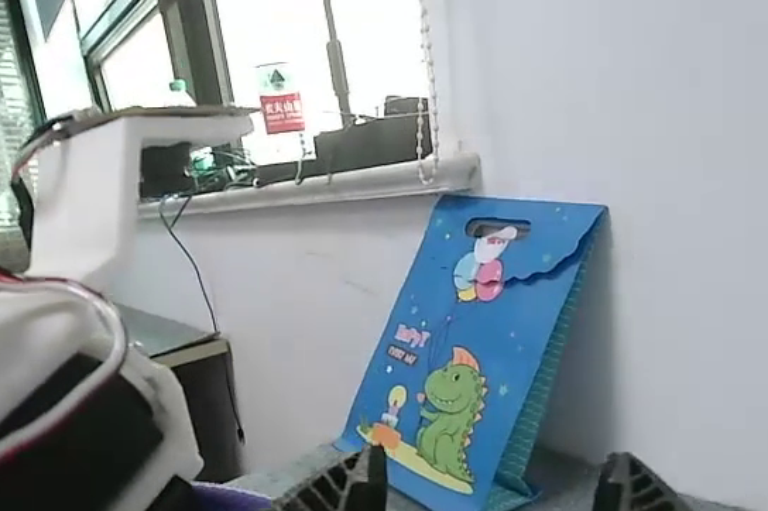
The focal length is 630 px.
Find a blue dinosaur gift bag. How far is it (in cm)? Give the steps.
Pixel: (459, 377)
Edge pixels: (427, 505), (499, 199)
Size in the image = √((499 − 427)² + (505 − 199)²) = 314 px
Physical size ≈ 26.9 cm
Distance from the camera = focal length × physical size ÷ size in the image = 630 × 26.9 ÷ 314 = 54.0 cm
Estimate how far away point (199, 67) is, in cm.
135.1
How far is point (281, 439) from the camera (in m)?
1.104
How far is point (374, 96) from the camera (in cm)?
83.8
